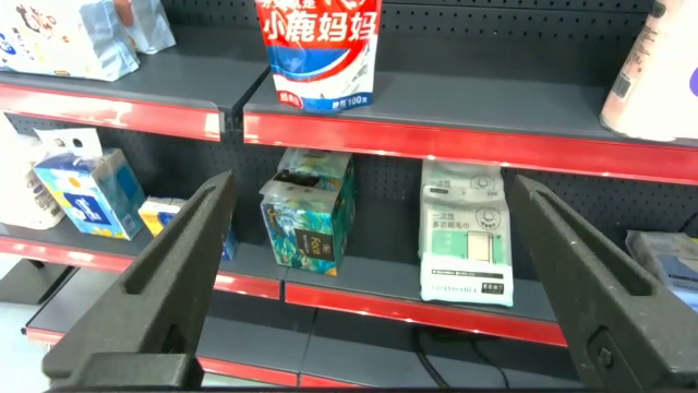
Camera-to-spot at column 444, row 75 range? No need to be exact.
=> Around 524 mm.
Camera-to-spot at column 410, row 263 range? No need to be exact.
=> Around 756 mm.
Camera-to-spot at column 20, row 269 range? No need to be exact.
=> Around 1322 mm.
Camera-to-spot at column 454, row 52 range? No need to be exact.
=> Around 583 mm.
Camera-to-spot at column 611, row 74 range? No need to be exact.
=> Around 525 mm.
